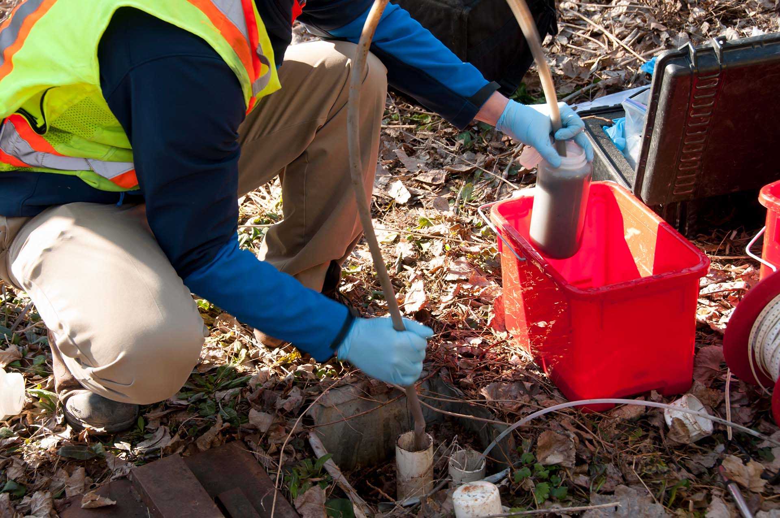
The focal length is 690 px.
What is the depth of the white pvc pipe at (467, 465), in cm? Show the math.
Endpoints: (448, 468), (485, 468)
Actual size: about 10.5 cm
Apparent size = 485 - 448 = 37 px
Depth = focal length * actual size / apparent size = 690 * 10.5 / 37 = 195.8 cm
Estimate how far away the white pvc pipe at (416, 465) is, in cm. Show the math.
Endpoints: (412, 430), (415, 497)
Actual size: about 19.0 cm
Apparent size = sqrt((415 - 412)^2 + (497 - 430)^2) = 67 px
Depth = focal length * actual size / apparent size = 690 * 19.0 / 67 = 195.7 cm
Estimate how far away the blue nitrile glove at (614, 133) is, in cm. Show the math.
Endpoints: (621, 117), (623, 152)
Actual size: about 15.5 cm
Apparent size = sqrt((623 - 621)^2 + (152 - 117)^2) = 35 px
Depth = focal length * actual size / apparent size = 690 * 15.5 / 35 = 305.6 cm
